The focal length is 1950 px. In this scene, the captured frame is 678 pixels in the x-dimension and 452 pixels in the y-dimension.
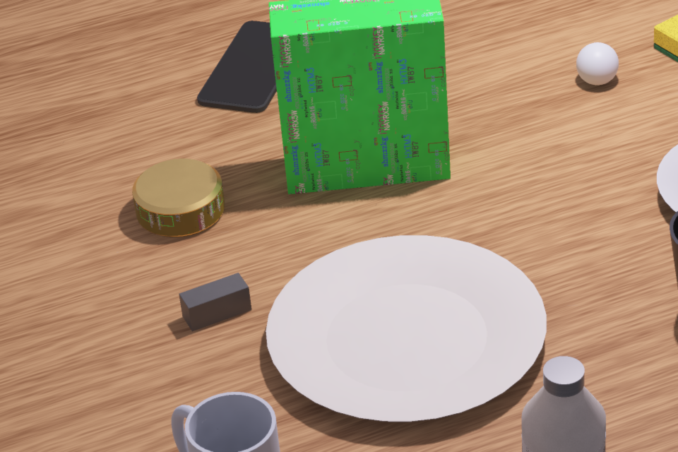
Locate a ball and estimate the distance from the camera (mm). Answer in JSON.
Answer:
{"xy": [597, 63], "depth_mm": 1945}

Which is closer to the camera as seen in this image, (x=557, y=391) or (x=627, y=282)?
(x=557, y=391)

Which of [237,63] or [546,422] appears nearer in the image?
[546,422]

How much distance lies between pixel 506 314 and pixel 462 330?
4.0 centimetres

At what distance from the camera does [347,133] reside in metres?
1.828

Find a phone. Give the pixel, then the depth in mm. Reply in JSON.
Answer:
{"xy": [243, 72], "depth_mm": 2024}

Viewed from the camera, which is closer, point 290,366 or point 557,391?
point 557,391

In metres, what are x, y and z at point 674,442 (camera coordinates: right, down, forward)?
(0.271, 0.175, 1.573)

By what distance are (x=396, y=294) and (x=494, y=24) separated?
0.455 m

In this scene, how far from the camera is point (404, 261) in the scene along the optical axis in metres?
1.759

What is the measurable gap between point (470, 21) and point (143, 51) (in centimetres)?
35.1

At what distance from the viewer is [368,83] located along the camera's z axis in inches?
70.65

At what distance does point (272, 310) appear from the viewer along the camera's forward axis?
1707 mm

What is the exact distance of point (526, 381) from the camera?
64.63 inches

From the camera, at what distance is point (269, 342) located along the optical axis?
167.5 cm

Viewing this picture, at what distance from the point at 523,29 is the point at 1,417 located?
0.735 m

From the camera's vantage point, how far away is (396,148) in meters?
1.842

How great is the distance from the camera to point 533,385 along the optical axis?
1.637 metres

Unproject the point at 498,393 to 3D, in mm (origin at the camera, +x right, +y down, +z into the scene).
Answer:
(131, 138, 1604)
